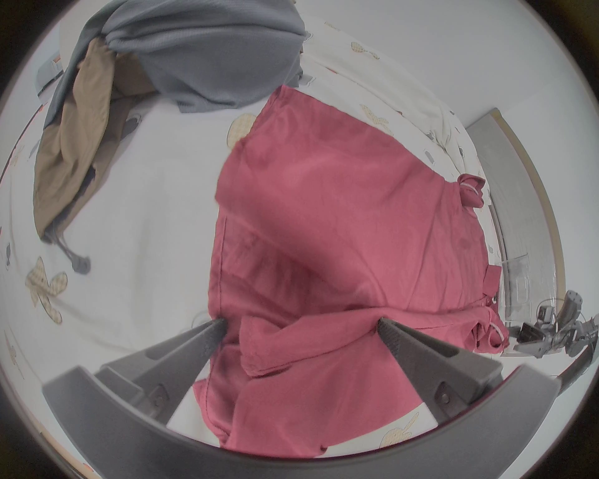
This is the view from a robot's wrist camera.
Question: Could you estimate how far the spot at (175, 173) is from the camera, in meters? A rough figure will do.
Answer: Around 0.10m.

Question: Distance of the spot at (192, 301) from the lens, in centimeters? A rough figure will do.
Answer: Around 9cm.

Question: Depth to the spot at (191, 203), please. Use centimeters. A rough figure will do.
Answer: It's about 10cm away.

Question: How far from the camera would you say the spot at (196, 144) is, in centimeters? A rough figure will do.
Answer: 11cm or so.

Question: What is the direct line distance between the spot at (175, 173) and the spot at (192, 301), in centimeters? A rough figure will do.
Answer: Best guess: 10cm.

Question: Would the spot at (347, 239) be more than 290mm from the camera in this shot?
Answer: No

